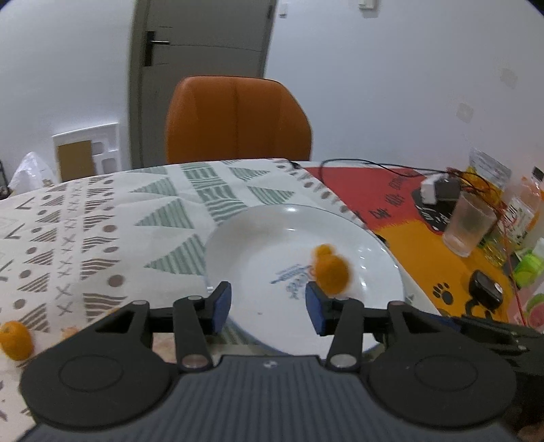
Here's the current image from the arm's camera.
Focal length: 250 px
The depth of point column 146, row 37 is 1.02 m.
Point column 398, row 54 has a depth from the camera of 0.67 m.
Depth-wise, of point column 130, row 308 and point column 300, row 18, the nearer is point column 130, row 308.
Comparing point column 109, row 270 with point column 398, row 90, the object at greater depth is point column 398, row 90.
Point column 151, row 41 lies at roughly 1.05 m from the camera.
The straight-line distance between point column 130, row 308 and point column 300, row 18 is 1.56 m.
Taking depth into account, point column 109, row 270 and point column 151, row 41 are 1.49 m apart.
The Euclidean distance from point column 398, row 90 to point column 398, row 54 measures 0.15 m.
